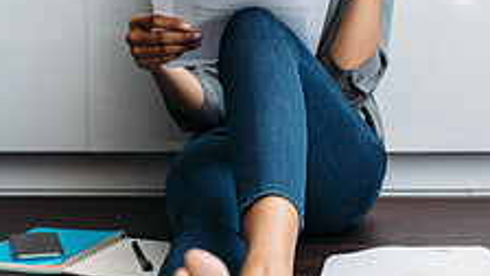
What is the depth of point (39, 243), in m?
1.885
